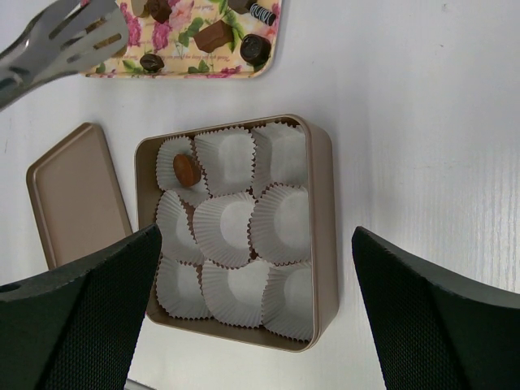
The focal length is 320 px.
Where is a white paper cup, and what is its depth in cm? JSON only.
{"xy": [221, 219], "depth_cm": 32.9}
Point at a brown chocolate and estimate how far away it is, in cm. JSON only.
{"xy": [217, 34], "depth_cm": 30.7}
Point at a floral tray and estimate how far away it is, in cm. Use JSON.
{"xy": [168, 40], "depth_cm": 35.6}
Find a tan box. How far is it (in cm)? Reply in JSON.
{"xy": [322, 215], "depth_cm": 24.8}
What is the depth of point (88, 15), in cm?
20.2
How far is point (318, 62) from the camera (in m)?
0.280
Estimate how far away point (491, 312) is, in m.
0.060
